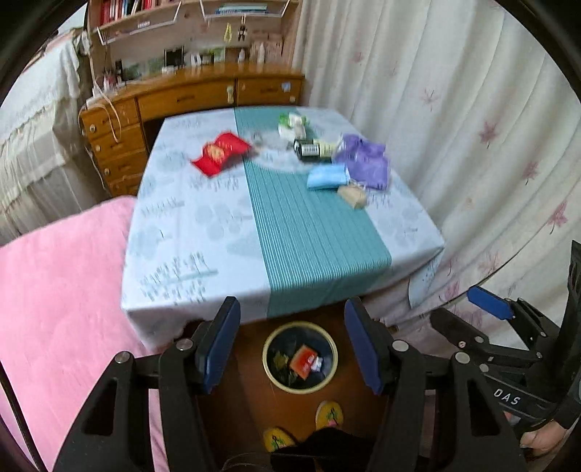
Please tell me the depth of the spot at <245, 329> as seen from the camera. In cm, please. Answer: Its depth is about 90.0cm.
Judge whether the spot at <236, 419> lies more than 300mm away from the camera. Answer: yes
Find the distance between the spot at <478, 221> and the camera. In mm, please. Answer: 369mm, roughly.
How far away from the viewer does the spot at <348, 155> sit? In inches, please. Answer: That's 19.1in.
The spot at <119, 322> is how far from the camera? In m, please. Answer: Estimated at 0.362m.
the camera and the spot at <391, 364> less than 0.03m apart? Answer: no
